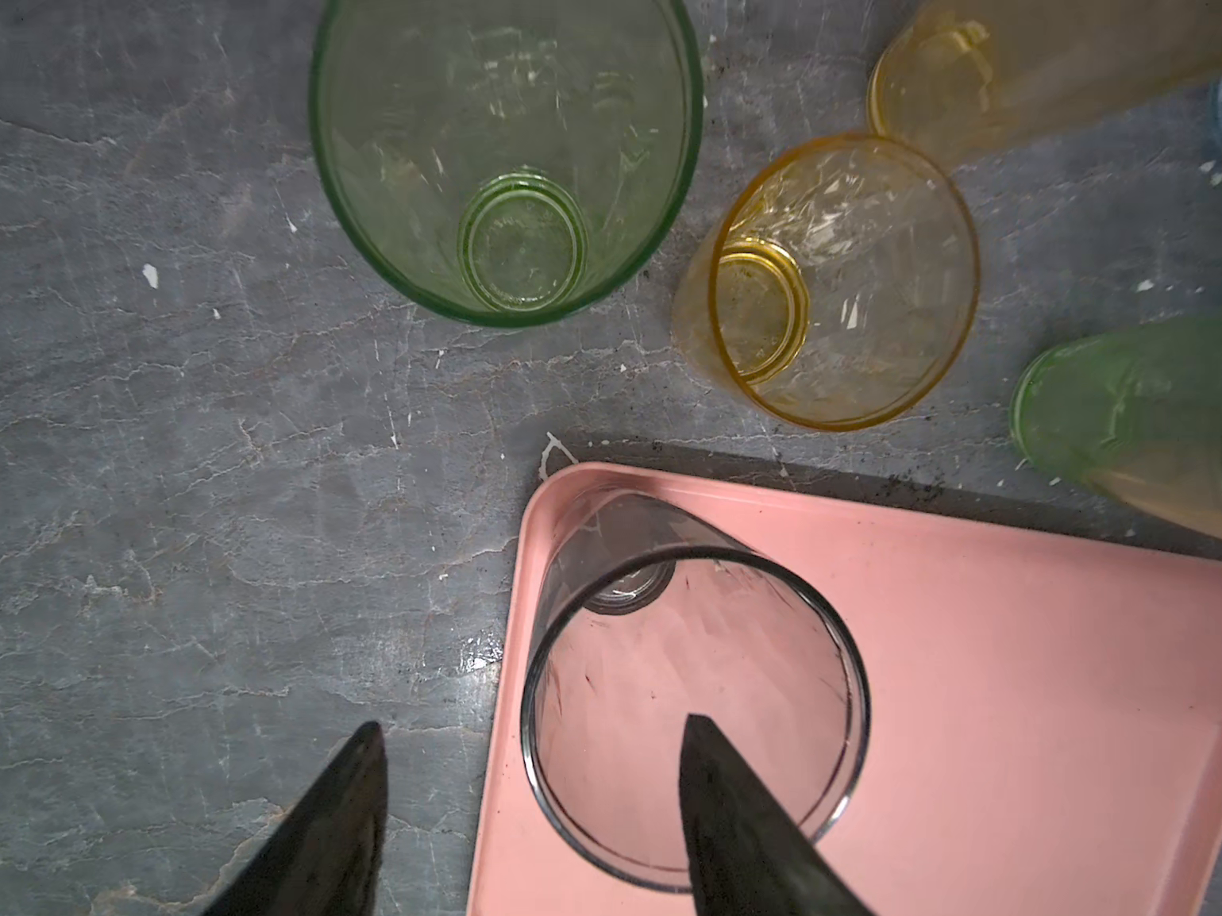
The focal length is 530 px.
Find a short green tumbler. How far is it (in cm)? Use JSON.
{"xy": [527, 200], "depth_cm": 24.7}
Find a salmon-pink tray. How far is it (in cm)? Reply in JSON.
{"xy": [1072, 666], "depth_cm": 27.3}
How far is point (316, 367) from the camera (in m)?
0.257
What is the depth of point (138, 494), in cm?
26.6
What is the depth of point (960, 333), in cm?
16.4
